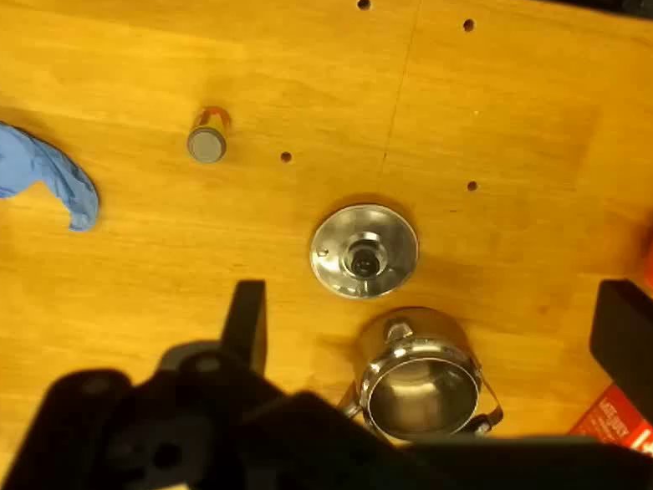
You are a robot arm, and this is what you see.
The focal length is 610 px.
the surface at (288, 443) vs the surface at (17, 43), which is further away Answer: The surface at (17, 43).
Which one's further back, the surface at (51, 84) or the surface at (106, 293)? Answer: The surface at (106, 293) is deeper.
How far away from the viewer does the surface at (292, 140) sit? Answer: Its depth is about 19.7 in.
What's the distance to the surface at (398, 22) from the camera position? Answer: Approximately 18.1 in.
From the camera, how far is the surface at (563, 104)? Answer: It's roughly 19.2 in from the lens.
